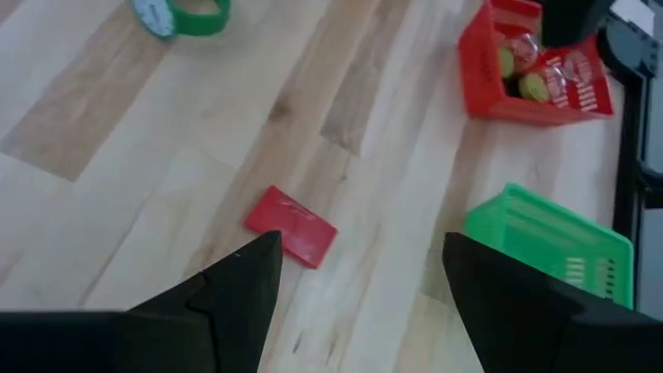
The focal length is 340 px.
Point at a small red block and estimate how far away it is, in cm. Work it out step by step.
Location: (280, 213)
Edge pixels: (257, 204), (327, 251)
Size in pixels = sqrt((327 - 257)^2 + (251 - 204)^2) = 84 px
Real size: about 6.1 cm
Distance = focal length * real size / size in pixels = 340 * 6.1 / 84 = 24.7 cm
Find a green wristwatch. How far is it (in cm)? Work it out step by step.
Location: (164, 19)
Edge pixels: (139, 19), (228, 19)
Size in pixels = 228 - 139 = 89 px
Real size: about 6.4 cm
Distance = focal length * real size / size in pixels = 340 * 6.4 / 89 = 24.4 cm
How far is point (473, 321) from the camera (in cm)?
8.8
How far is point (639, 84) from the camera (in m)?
0.45
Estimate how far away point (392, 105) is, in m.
0.32
